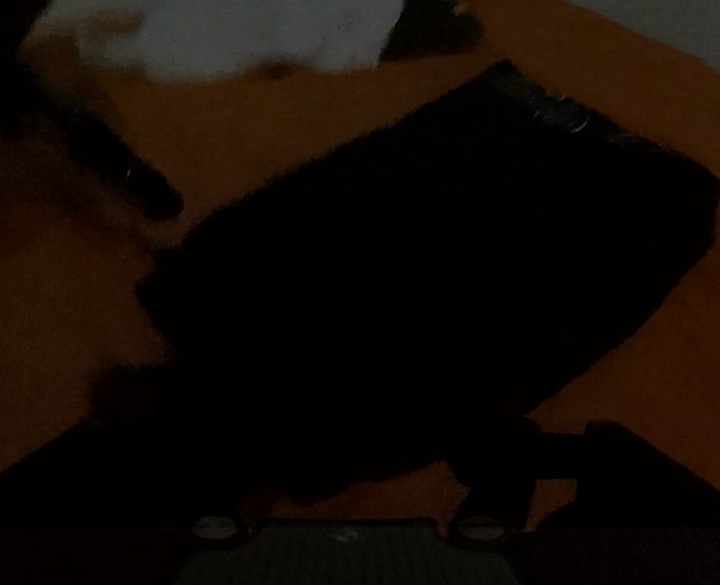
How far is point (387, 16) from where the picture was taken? 23.8 inches.
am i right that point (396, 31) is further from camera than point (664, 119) Yep.
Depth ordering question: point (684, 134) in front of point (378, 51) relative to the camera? Yep.
